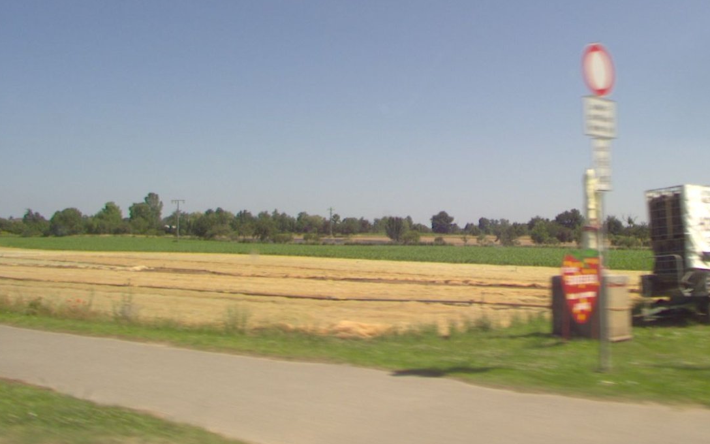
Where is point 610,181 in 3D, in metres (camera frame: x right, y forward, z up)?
(2.93, 7.00, 0.44)

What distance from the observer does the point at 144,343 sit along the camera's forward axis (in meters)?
10.5

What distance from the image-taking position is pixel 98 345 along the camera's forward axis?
10.3m

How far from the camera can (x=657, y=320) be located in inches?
552

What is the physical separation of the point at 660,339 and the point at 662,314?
3.52 m

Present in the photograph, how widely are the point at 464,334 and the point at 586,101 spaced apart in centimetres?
620

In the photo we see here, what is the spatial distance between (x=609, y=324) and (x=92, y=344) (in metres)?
8.34

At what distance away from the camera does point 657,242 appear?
13.9 m

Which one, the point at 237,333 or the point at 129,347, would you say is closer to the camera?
the point at 129,347

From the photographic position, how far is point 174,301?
2264cm

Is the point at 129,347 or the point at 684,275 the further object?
the point at 684,275

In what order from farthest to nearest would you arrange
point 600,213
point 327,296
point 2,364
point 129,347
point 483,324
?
1. point 327,296
2. point 483,324
3. point 600,213
4. point 129,347
5. point 2,364

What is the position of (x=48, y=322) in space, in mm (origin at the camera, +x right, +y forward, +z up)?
(-5578, 12904, -1792)

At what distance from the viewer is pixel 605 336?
10.7m

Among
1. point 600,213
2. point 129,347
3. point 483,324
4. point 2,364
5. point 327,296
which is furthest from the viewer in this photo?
point 327,296

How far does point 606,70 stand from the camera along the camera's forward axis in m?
7.05

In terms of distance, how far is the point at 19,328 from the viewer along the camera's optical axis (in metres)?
12.8

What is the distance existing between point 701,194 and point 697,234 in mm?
950

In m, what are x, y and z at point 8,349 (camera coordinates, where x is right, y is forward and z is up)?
(-4.83, 9.96, -1.73)

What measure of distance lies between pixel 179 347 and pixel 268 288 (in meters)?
18.5

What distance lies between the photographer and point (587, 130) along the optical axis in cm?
642

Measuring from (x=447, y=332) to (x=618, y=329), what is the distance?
3273 mm

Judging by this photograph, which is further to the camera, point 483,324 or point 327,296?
point 327,296
